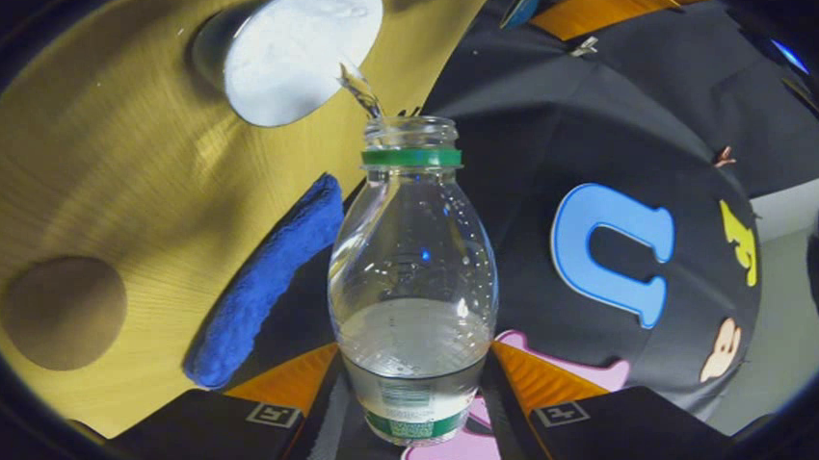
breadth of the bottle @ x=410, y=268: 6 centimetres.
